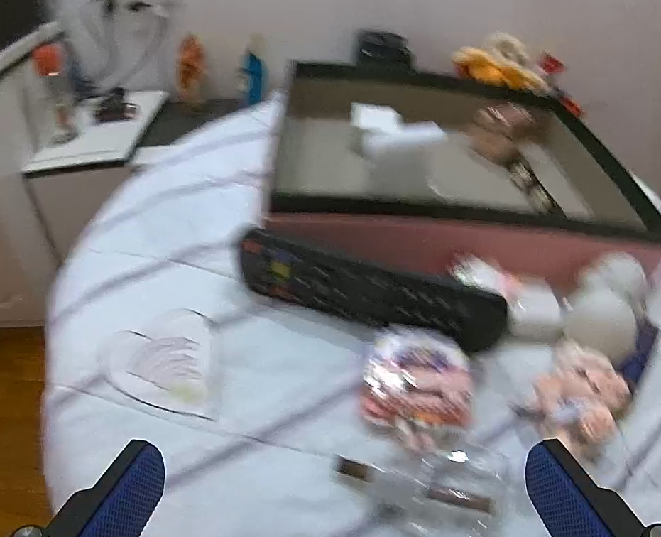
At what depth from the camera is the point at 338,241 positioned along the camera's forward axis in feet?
0.791

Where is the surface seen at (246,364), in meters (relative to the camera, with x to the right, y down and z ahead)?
(-0.042, 0.048, 0.212)

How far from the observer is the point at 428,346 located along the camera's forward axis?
206 mm

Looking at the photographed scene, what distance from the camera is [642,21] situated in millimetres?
989

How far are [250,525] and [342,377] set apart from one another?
86 mm

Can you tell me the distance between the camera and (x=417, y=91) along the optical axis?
405 mm

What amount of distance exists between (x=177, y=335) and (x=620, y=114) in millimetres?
1619

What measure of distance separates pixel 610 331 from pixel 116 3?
1304 millimetres

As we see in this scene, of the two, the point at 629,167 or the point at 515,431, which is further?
the point at 629,167

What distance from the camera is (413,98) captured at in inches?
16.13

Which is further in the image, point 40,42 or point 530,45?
point 530,45

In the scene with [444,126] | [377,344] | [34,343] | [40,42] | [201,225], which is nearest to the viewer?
[377,344]

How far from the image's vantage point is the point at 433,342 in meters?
0.208

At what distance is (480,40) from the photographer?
110.5cm

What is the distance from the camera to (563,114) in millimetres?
387

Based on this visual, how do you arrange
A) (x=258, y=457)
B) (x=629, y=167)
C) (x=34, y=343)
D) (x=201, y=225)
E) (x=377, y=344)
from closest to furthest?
(x=258, y=457)
(x=377, y=344)
(x=201, y=225)
(x=34, y=343)
(x=629, y=167)

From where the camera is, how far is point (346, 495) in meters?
0.168

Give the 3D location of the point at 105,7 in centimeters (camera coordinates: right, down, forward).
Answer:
(-62.1, -74.6, 94.4)

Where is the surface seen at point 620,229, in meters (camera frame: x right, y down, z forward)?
(0.186, -0.030, 0.237)

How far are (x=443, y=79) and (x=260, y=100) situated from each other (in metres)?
0.779

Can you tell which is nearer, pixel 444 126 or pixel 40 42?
pixel 444 126

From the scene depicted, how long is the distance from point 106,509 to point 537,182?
366 mm

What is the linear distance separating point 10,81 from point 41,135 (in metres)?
0.191
